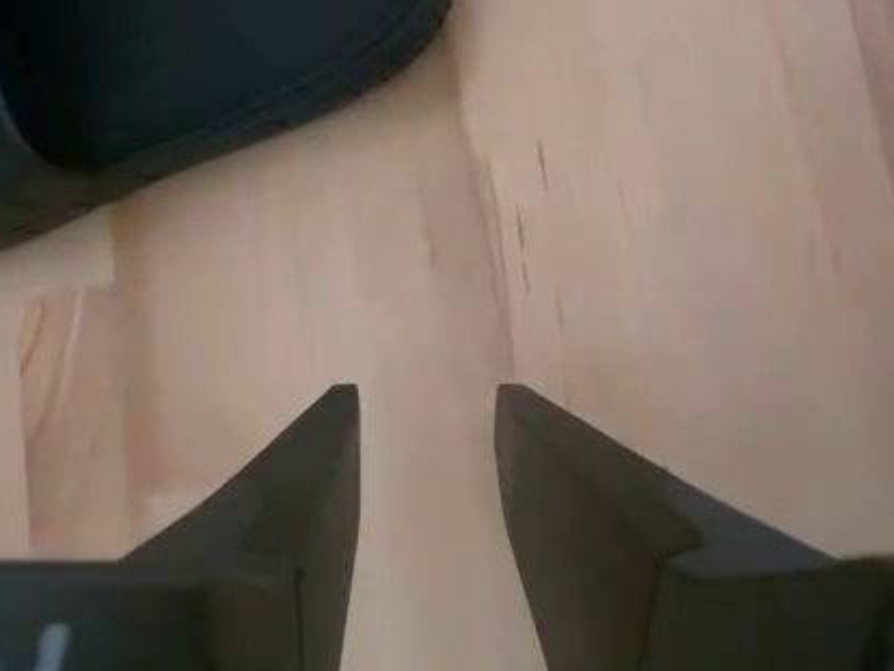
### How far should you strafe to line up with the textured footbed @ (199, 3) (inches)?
The off-center distance of the textured footbed @ (199, 3) from the gripper centerline is 2.6 inches left.

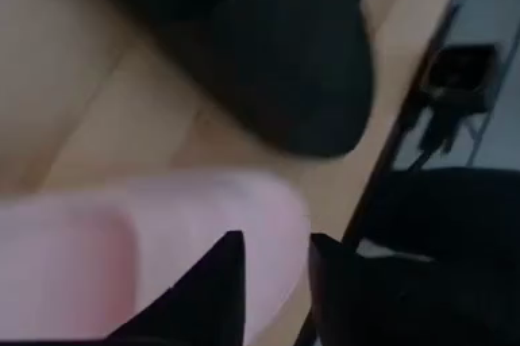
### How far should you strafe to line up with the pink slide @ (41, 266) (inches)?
The off-center distance of the pink slide @ (41, 266) from the gripper centerline is 3.2 inches left.

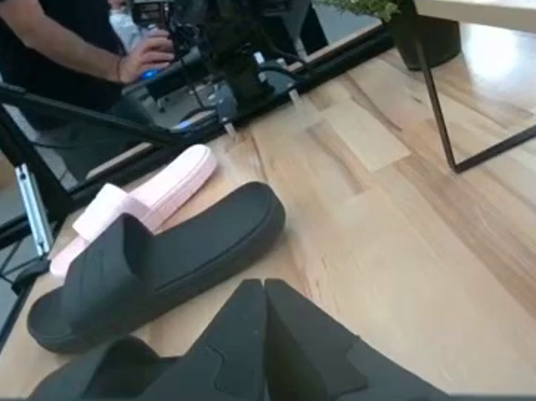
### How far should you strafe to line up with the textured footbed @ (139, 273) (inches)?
The off-center distance of the textured footbed @ (139, 273) from the gripper centerline is 3.2 inches left.

